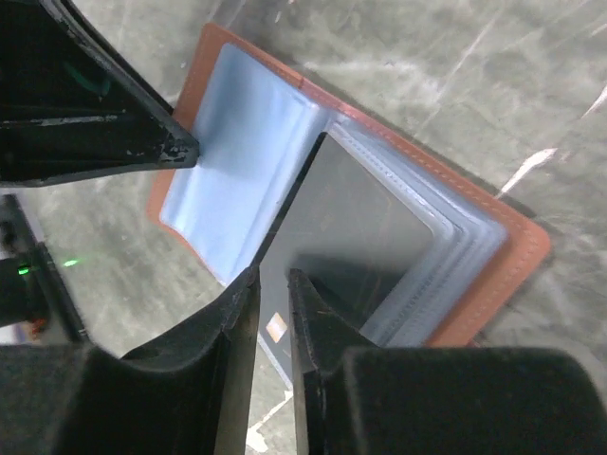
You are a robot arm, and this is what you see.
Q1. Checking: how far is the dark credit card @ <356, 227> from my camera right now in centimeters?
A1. About 13.3 cm

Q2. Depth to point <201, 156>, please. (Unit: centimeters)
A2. About 18.9 cm

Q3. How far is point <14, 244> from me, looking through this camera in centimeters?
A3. About 39.5 cm

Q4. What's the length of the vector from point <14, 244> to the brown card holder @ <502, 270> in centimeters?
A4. About 44.0 cm

